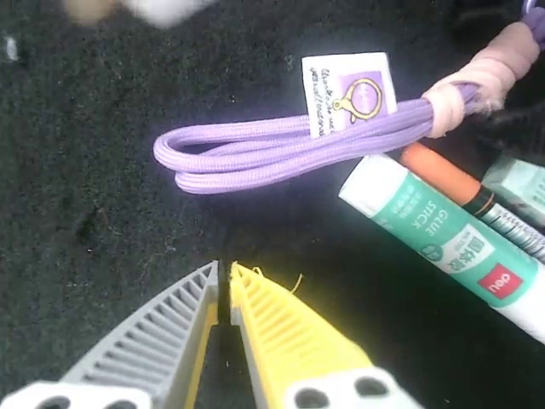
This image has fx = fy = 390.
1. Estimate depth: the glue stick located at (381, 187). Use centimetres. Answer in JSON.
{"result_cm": 12.5}
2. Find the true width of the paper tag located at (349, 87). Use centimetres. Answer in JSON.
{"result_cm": 3.1}
